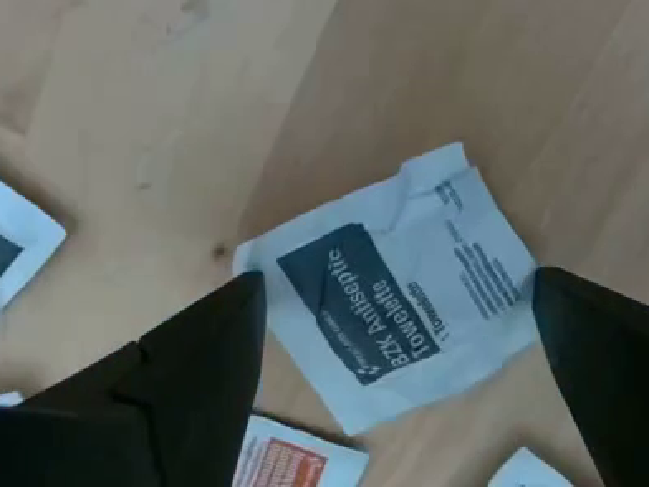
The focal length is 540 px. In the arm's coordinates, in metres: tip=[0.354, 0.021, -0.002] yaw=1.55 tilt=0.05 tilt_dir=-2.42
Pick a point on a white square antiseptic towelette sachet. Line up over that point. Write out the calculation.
White square antiseptic towelette sachet: pixel (389, 280)
Spot straight below the gripper: (396, 280)
Offset right in the image ~ -0.002 m
Offset up in the image ~ 0.000 m
Image right, in the arm's axes = (cos(yaw), sin(yaw)) = (cos(1.55), sin(1.55)) = (0.021, 1.000)
Image up, in the arm's axes = (-sin(yaw), cos(yaw)) = (-1.000, 0.021)
Move = offset right * image right + offset up * image up = -0.002 * (0.021, 1.000) + 0.000 * (-1.000, 0.021) = (0.000, -0.002) m
Target = tip + move = (0.354, 0.021) + (0.000, -0.002) = (0.354, 0.019) m
Length of the move = sqrt(0.000**2 + (-0.002)**2) = 0.002 m
Lined up to begin with (within 0.02 m)? 0.002 < 0.02, so yes
